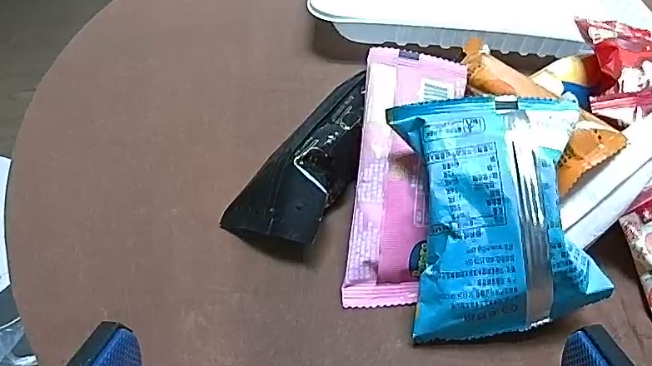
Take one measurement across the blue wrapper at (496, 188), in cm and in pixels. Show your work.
Physical size ~ 9.8 cm
Edges: (485, 97), (515, 330)
Apparent size = sqrt((515 - 485)**2 + (330 - 97)**2) = 235 px
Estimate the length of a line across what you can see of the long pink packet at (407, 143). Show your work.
Physical size ~ 12.5 cm
Edges: (390, 305), (418, 53)
Apparent size = sqrt((418 - 390)**2 + (305 - 53)**2) = 254 px
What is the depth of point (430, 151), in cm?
20.6
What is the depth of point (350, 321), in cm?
22.1
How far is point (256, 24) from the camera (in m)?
0.392
